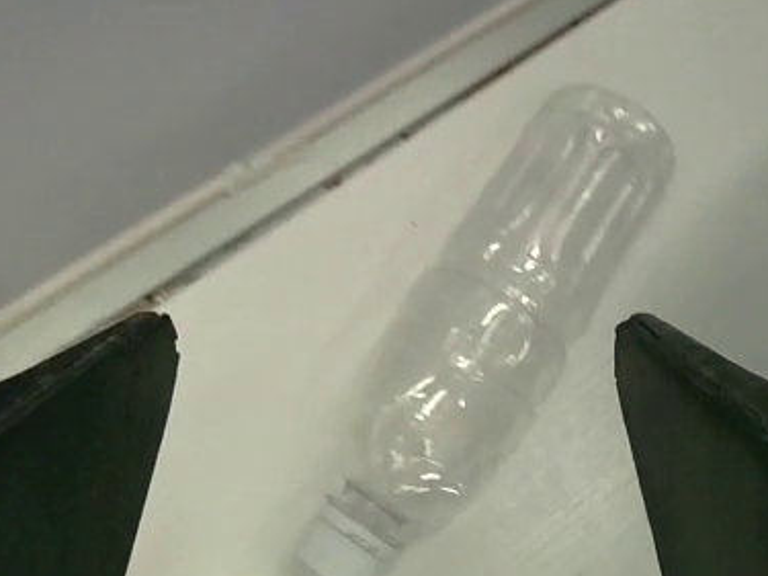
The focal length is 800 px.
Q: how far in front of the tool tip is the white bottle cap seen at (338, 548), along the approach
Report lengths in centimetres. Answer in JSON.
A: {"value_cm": 1.1}
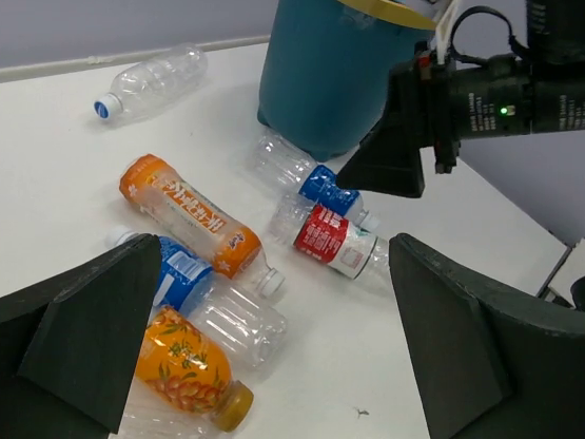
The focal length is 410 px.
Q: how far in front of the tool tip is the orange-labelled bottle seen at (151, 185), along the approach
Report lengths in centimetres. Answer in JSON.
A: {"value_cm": 21.6}
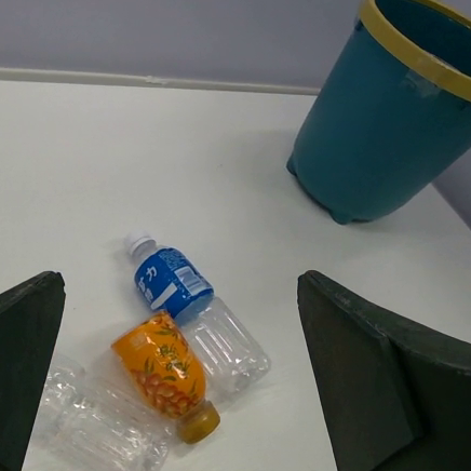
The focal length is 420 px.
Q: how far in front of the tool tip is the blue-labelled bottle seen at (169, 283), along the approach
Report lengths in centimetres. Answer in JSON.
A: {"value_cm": 15.0}
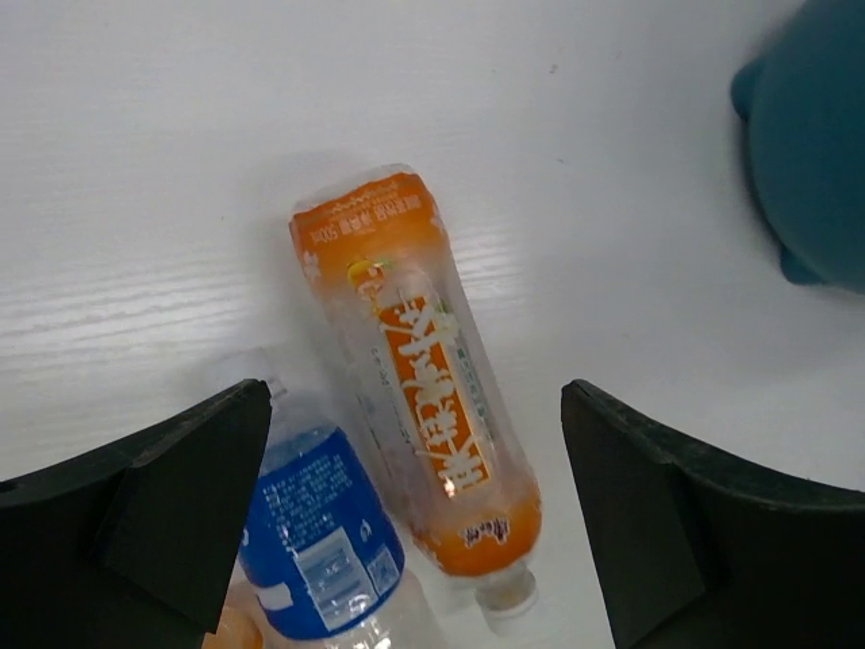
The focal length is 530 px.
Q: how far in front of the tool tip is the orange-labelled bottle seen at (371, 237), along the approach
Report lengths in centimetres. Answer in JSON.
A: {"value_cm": 7.4}
